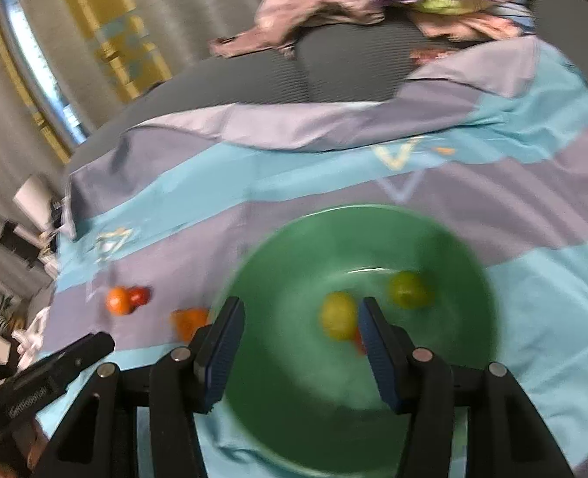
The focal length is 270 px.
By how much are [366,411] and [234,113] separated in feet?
1.66

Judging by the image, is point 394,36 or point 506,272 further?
point 394,36

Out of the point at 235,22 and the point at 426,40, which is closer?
the point at 426,40

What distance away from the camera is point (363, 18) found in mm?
364

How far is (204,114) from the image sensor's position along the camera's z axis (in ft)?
1.53

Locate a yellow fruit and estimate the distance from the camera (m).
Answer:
(337, 314), 0.210 m

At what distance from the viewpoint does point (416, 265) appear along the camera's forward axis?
0.716 ft

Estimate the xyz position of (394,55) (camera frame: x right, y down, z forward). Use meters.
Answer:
(0.191, -0.356, 0.400)

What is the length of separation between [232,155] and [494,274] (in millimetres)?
474

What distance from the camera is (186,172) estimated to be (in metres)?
0.52

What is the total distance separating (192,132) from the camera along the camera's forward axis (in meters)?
0.49

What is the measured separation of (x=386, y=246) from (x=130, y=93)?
1030mm

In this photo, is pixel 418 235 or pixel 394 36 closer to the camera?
pixel 418 235

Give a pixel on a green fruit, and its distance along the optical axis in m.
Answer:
[409, 289], 0.205 m

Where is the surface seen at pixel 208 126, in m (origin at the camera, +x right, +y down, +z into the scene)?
(-0.169, -0.221, 0.475)

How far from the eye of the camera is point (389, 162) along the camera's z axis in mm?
346

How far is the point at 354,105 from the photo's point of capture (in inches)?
16.00

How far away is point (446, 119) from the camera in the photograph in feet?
1.12

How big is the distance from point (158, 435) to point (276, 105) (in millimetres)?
493
